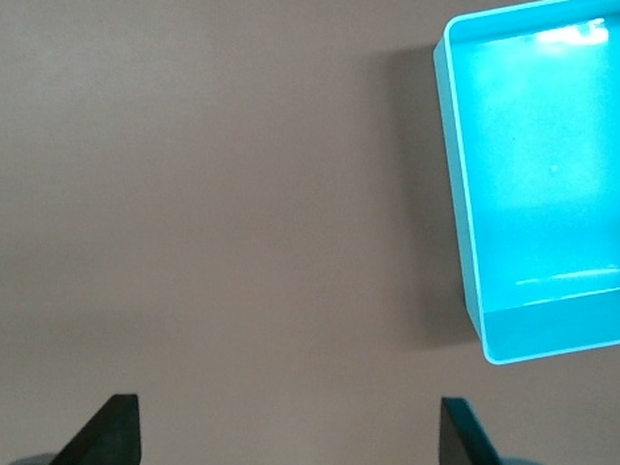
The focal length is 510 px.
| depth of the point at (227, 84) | 0.539m |
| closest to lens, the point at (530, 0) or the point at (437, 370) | The point at (530, 0) |
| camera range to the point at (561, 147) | 0.536m |
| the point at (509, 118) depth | 0.532m |
